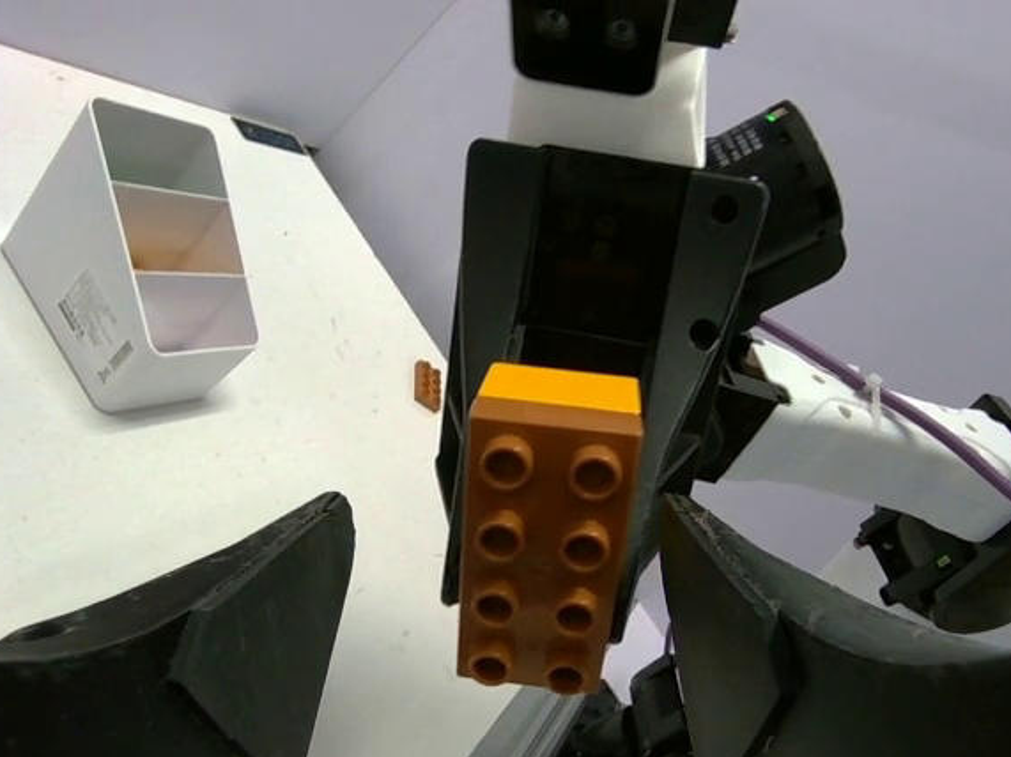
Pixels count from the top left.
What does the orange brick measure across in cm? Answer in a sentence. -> For the orange brick, the width is 3.1 cm.
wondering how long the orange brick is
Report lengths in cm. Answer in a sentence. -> Lengthwise, the orange brick comes in at around 6.9 cm.
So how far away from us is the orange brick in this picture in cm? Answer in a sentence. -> From the look of it, the orange brick is 12.6 cm from the camera.
